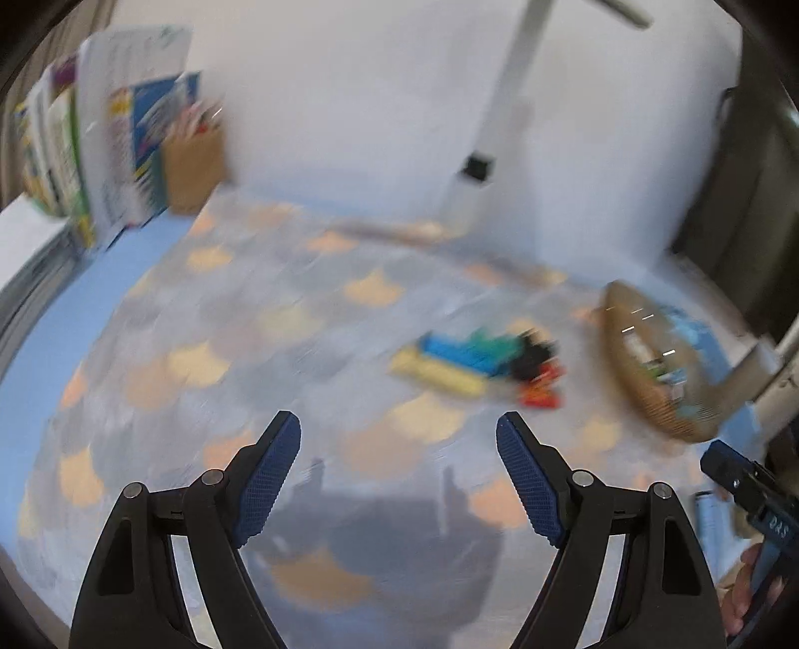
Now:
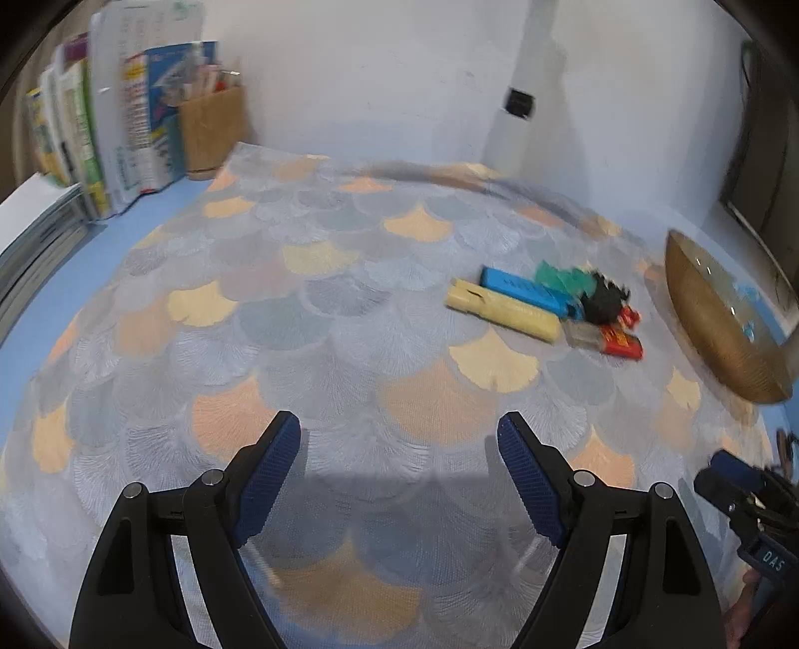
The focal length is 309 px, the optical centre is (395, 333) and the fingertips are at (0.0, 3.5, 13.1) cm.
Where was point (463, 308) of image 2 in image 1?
[406, 371]
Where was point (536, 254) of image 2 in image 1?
[475, 316]
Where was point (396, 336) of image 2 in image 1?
[352, 397]
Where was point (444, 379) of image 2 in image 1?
[388, 431]
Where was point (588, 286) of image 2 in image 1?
[513, 352]
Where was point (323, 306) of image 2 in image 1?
[295, 370]
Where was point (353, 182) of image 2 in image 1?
[321, 238]
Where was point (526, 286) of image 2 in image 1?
[461, 349]
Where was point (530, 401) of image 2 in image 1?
[453, 449]
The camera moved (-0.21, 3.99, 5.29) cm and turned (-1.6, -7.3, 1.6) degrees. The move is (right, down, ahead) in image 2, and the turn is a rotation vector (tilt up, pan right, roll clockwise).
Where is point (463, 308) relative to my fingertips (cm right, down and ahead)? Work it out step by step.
In image 1: (406, 371)
Lens distortion: small
With the camera's turn undone = (406, 371) rotated by (1.6, 7.3, -1.6) degrees = (447, 362)
Parallax in y = 362 − 308 = 54 px
Pixels from centre = 362 − 333 = 29 px
Depth = (focal length × move down − pixels from centre × move ahead) / parallax = (309 × 3.99 − 29 × 5.29) / 54 = (1232.91 − 153.41) / 54 = 1079.5 / 54 = 20.0 cm
Right of the camera = (x − centre x) × depth / focal length = (463 − 395) × 20.0 / 309 = 4.4 cm
Down from the camera = (y − centre y) × depth / focal length = (308 − 333) × 20.0 / 309 = -1.6 cm
Offset = (right, down, depth) − fingertips = (4.4, -1.6, 20.0) − (0.0, 3.5, 13.1) = (4.4, -5.1, 6.9) cm
If I closed now, would that point be between the fingertips? no
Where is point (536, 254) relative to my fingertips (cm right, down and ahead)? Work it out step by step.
In image 1: (475, 316)
Lens distortion: too large to triangulate
Estimated depth ≈ 25.1 cm
Right of the camera ≈ 12.7 cm
Down from the camera ≈ -7.2 cm
Offset = (right, down, depth) − fingertips = (12.7, -7.2, 25.1) − (0.0, 3.5, 13.1) = (12.7, -10.7, 12.0) cm
If I closed now, would that point be between the fingertips? no
